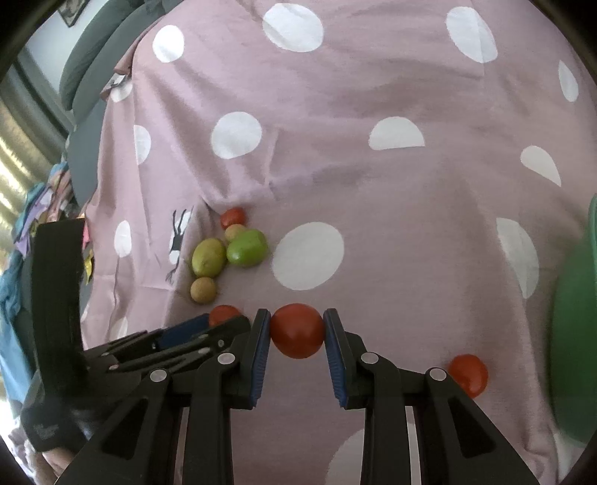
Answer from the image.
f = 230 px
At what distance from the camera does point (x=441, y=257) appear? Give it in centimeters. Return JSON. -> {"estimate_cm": 15.2}
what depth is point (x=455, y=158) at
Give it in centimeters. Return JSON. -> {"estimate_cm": 15.9}
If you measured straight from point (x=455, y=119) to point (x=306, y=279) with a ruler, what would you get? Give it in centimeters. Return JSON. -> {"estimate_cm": 25.1}
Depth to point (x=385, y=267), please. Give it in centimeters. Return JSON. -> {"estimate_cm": 17.2}
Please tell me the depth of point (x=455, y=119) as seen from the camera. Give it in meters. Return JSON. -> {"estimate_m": 0.186}
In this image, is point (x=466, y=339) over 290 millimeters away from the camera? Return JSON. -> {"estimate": false}
